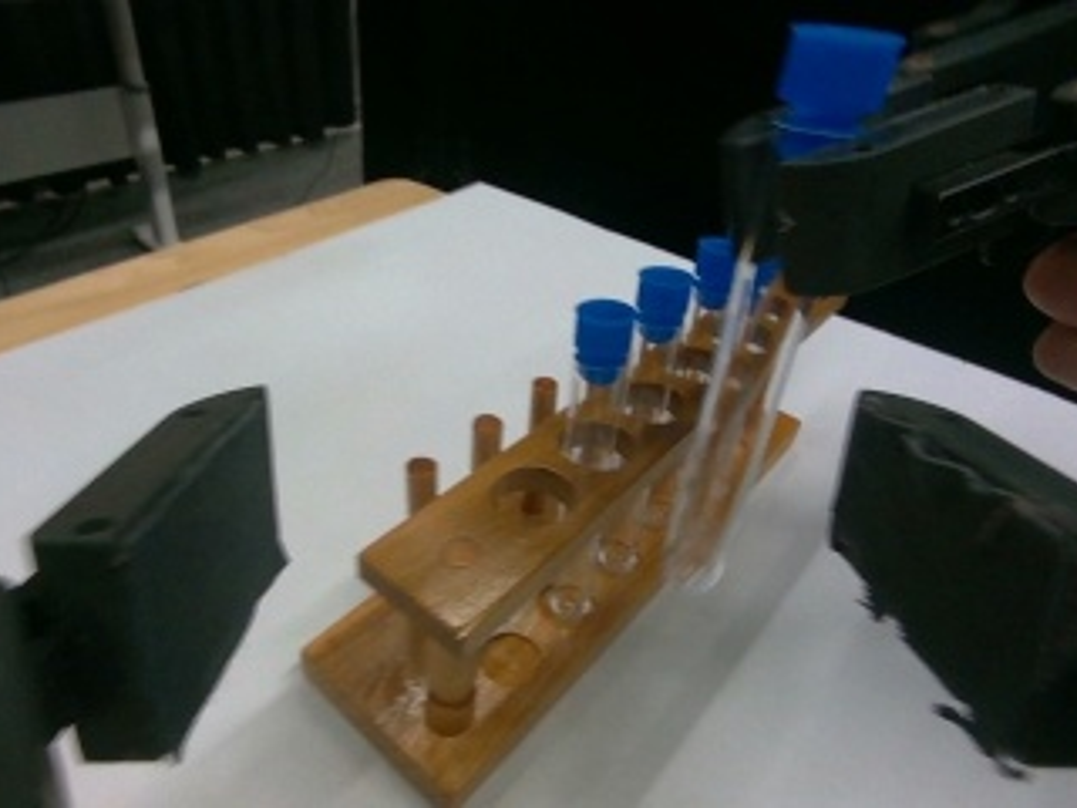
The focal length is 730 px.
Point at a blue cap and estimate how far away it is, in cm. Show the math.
Position in the image: (604, 314)
Edge pixels: (605, 301), (605, 382)
Apparent size = 382 - 301 = 81 px
Real size ≈ 2.2 cm
Distance = focal length × real size / apparent size = 730 × 2.2 / 81 = 19.8 cm
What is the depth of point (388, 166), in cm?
153.8
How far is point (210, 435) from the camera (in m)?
0.090
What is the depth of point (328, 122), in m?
2.553
